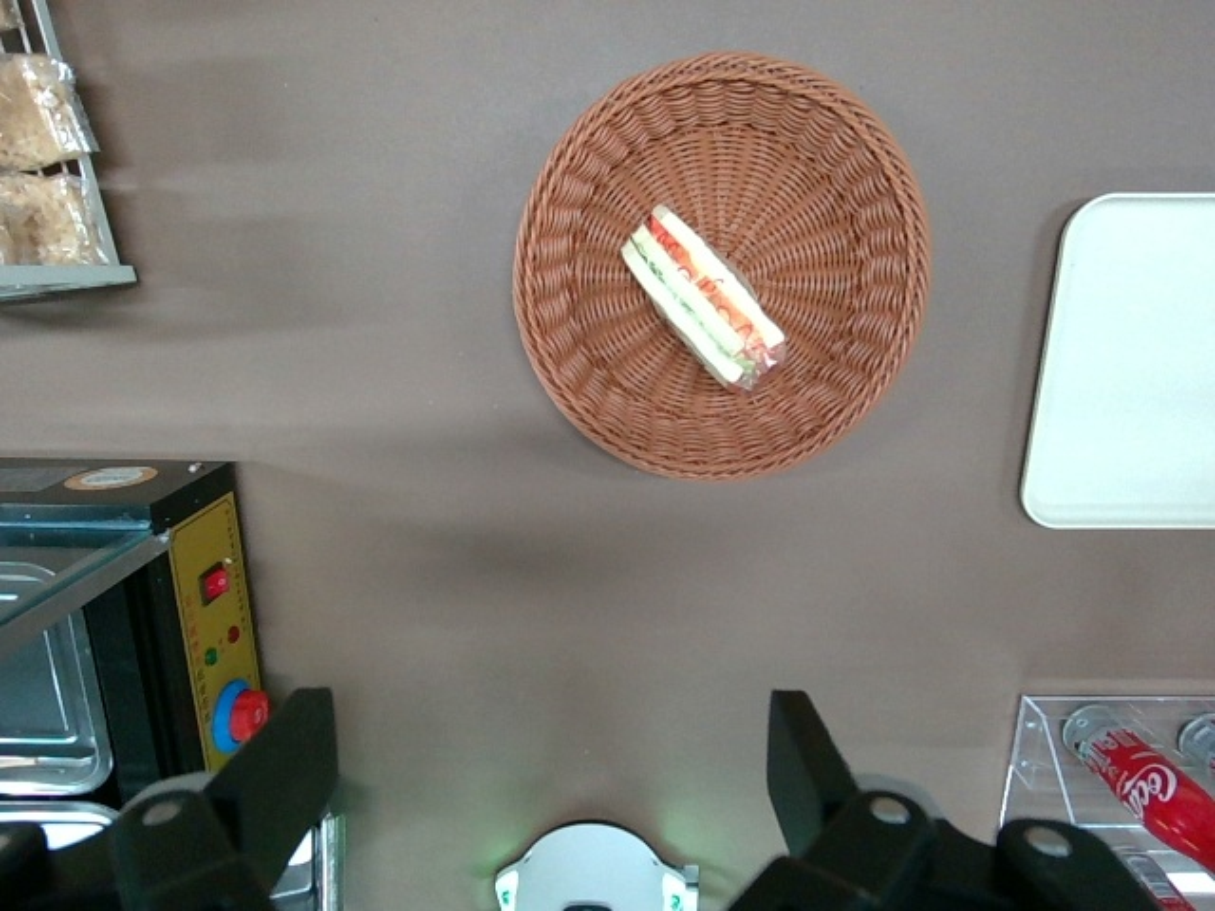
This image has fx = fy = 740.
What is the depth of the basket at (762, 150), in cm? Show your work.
Physical size ~ 29.2 cm
Edge pixels: (722, 54), (722, 479)
Size in the image = 479 - 54 = 425 px
Depth = focal length * physical size / size in the image = 740 * 29.2 / 425 = 50.8 cm
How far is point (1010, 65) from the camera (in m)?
0.529
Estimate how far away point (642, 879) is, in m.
0.674
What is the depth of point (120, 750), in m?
0.561
